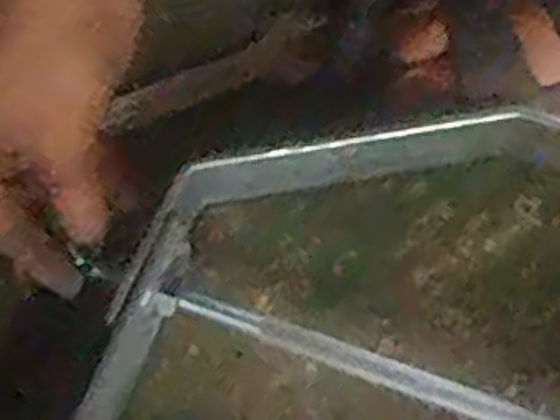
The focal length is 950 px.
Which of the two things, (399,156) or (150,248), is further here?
(399,156)

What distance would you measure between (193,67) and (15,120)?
0.12 meters

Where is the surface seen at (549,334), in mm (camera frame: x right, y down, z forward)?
(128, 59, 440)

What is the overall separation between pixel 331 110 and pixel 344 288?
9.0 centimetres

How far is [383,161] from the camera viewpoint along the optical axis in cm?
47.2

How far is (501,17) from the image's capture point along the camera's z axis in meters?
0.46

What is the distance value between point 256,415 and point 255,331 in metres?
0.04

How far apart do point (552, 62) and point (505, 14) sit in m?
0.03

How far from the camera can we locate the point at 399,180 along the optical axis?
18.56 inches

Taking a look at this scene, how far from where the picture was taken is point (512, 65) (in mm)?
452

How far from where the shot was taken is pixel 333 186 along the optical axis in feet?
1.54

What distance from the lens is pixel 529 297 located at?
0.45m

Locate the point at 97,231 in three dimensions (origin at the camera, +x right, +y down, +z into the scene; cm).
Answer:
(-8.2, 0.9, 44.2)

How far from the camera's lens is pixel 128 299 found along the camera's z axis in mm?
422

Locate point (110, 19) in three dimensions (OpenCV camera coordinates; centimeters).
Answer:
(-7.2, -8.3, 41.0)

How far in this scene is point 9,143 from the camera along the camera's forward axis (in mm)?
414

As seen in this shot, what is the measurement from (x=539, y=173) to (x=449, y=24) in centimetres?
8.8

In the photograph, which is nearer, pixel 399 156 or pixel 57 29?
pixel 57 29

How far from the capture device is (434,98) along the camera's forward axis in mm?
460

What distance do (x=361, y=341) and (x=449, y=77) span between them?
0.447ft
